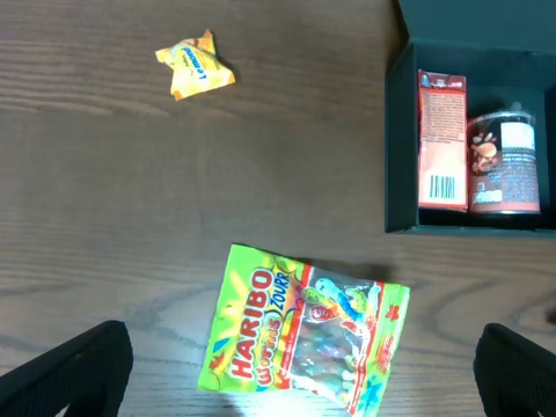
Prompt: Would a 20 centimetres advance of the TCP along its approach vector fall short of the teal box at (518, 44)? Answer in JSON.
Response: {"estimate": true}

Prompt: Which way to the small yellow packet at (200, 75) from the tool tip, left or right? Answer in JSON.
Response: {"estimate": "left"}

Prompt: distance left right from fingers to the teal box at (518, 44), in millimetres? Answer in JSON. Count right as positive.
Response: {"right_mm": 216}

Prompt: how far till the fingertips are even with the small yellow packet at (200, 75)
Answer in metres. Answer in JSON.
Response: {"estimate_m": 0.330}

